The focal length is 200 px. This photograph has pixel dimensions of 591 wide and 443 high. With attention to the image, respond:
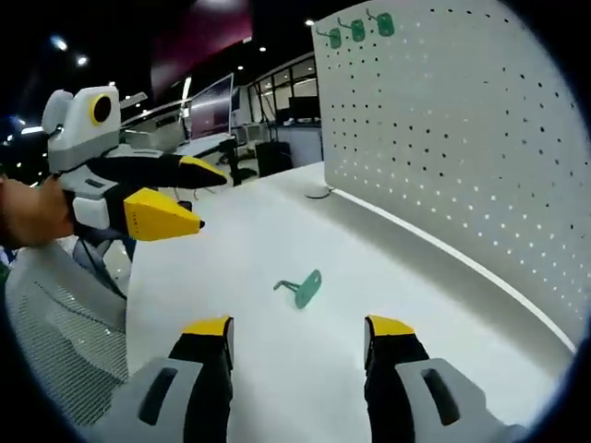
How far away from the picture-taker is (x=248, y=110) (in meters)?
4.74

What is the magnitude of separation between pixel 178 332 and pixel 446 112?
0.39 m

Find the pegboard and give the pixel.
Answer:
[462,157]

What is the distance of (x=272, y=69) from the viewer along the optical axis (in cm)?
404.7

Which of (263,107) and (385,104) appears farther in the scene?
(263,107)

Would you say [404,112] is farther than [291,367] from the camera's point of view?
Yes

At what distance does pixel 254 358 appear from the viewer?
13.8cm

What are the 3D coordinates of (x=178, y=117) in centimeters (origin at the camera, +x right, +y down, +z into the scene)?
(-372.6, -343.5, 449.5)

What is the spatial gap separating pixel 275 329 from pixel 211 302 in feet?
0.27

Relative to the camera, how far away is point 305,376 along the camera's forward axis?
12.3 cm

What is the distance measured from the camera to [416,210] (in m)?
0.25

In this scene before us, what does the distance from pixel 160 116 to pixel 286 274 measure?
689.6cm

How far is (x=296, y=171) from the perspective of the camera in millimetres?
546

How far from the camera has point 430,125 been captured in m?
0.17

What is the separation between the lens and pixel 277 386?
11.5 centimetres

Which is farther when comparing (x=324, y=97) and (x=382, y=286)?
(x=324, y=97)

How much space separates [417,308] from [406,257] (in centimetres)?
8.0

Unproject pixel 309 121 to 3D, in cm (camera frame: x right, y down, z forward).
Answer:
(16.5, -158.7, 259.1)
